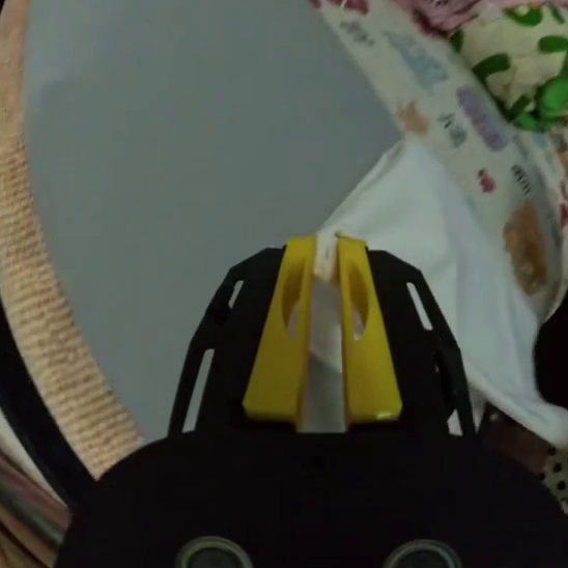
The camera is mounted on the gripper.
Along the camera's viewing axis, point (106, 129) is twenty-nine centimetres out.
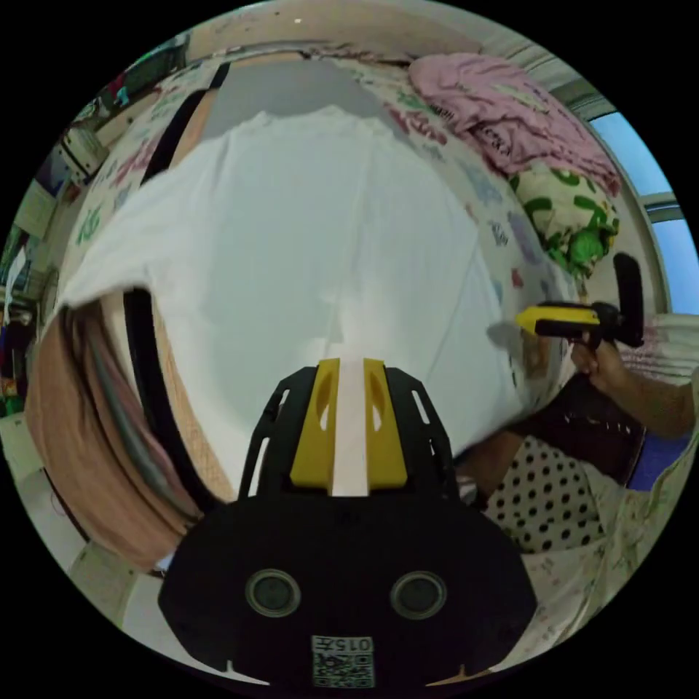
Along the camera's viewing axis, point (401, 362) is thirty-five centimetres out.
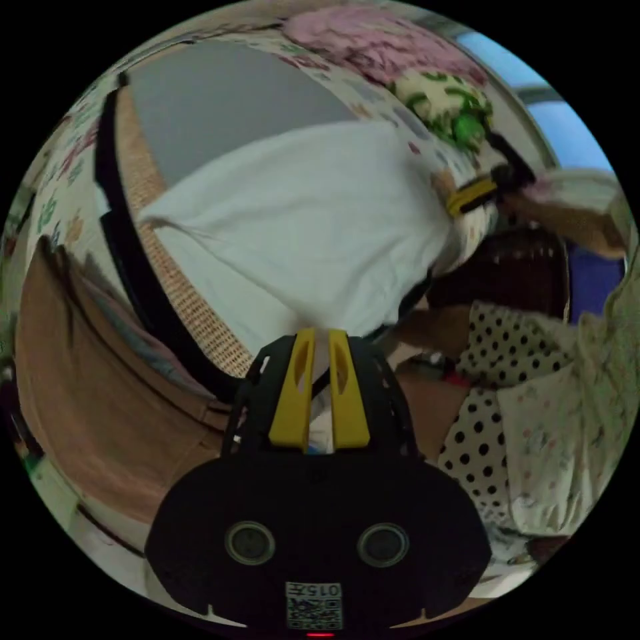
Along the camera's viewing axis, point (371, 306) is thirty-four centimetres out.
